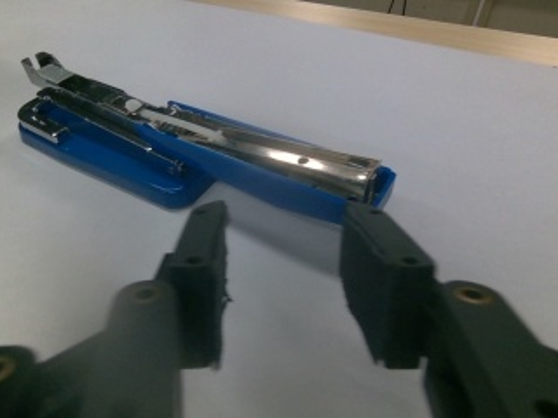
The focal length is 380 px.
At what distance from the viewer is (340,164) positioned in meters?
0.136

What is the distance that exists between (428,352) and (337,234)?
0.092 metres

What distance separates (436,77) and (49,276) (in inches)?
9.74

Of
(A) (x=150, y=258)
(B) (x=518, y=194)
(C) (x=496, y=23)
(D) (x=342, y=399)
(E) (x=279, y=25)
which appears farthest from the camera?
(C) (x=496, y=23)

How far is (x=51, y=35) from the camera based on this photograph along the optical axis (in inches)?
12.82

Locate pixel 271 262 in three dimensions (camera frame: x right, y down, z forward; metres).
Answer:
(-0.004, 0.022, 0.155)

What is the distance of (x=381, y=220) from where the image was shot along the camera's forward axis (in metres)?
0.090

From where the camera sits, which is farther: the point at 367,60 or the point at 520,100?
the point at 367,60

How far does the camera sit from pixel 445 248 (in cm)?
15.9

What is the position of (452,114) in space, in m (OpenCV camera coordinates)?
(0.098, -0.054, 0.222)

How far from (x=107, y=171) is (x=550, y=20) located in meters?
1.392

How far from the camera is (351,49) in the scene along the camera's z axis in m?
0.282

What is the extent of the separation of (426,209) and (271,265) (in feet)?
0.245

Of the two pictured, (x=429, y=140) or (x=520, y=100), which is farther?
(x=520, y=100)

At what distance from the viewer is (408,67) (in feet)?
0.857

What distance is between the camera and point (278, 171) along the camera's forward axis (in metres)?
0.142

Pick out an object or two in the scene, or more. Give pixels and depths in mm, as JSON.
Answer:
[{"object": "stapler", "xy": [204, 148], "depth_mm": 154}]

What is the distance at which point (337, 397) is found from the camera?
0.120m
